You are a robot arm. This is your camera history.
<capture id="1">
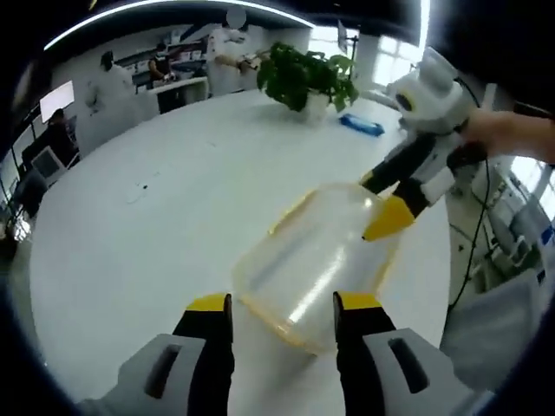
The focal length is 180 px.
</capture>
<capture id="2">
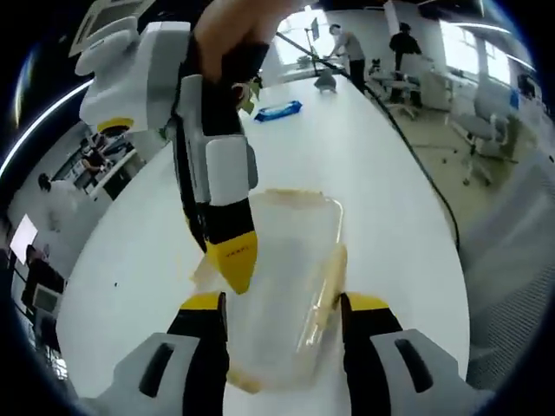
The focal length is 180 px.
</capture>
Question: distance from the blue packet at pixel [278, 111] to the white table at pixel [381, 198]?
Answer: about 52 cm

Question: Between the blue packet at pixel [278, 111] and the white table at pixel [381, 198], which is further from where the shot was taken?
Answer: the blue packet

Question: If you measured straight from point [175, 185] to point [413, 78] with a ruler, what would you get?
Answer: about 323 cm

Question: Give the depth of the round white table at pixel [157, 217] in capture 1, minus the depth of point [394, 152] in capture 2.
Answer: -5 cm

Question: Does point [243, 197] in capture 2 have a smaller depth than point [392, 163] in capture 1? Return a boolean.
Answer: true

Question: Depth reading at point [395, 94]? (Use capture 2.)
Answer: about 227 cm

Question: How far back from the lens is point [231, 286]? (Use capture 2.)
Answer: about 10 cm

